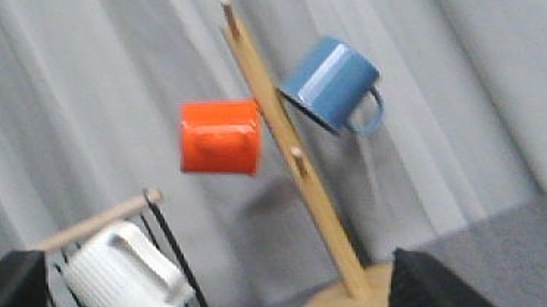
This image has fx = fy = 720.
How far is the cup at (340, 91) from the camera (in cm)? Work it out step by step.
Actual size: about 7.3 cm
Edges: (316, 121), (367, 60)
Size in pixels = sqrt((367 - 316)^2 + (121 - 60)^2) = 80 px
Distance = focal length * actual size / size in pixels = 720 * 7.3 / 80 = 65.7 cm
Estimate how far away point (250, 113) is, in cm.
67.4
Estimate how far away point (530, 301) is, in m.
0.527
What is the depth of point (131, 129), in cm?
81.7
